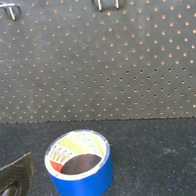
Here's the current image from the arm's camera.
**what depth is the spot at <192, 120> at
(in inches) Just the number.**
13.1

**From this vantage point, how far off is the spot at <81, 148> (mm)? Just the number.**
293

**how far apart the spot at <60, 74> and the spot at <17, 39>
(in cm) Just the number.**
9.8

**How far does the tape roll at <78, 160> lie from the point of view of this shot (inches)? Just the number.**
11.7

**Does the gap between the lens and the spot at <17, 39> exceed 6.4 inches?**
yes

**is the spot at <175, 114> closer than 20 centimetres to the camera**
no

